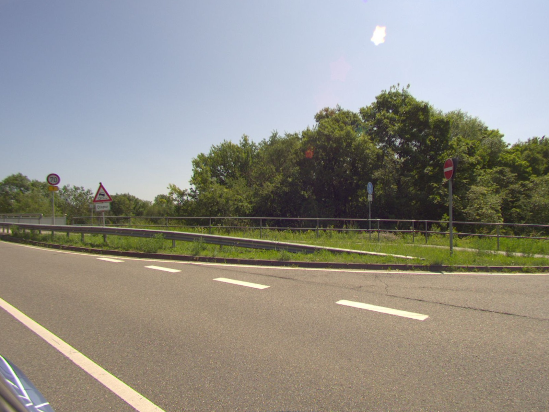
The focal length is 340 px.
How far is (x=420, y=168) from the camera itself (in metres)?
29.7

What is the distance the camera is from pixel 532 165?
31712 millimetres

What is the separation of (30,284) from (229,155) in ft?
98.8

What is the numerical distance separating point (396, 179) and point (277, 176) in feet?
30.9

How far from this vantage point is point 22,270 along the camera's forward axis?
9.14 meters

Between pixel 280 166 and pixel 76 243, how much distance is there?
20430mm

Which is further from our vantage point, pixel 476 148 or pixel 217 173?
pixel 217 173

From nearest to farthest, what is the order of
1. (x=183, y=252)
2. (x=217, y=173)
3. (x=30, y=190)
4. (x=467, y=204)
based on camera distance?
(x=183, y=252), (x=467, y=204), (x=217, y=173), (x=30, y=190)

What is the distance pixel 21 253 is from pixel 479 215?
27.7 m

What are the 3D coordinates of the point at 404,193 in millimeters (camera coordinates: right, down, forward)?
(9889, -946, 25706)

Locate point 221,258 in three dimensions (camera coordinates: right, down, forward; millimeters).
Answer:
(-1537, 1470, 10045)

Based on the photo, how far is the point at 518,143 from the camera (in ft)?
124

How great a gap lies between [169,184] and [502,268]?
3253cm

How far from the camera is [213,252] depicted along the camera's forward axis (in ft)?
34.1

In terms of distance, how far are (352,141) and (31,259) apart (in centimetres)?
2188

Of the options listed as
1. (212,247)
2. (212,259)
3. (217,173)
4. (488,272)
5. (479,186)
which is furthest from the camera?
(217,173)

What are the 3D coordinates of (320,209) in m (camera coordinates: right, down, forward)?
(3.33, 0.27, 24.73)

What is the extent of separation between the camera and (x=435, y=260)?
8888 mm

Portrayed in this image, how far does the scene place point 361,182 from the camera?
25.7 m

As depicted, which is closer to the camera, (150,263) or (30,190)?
(150,263)

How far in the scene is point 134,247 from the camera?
12.7m

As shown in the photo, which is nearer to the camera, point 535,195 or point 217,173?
point 535,195

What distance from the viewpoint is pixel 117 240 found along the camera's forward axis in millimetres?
15044
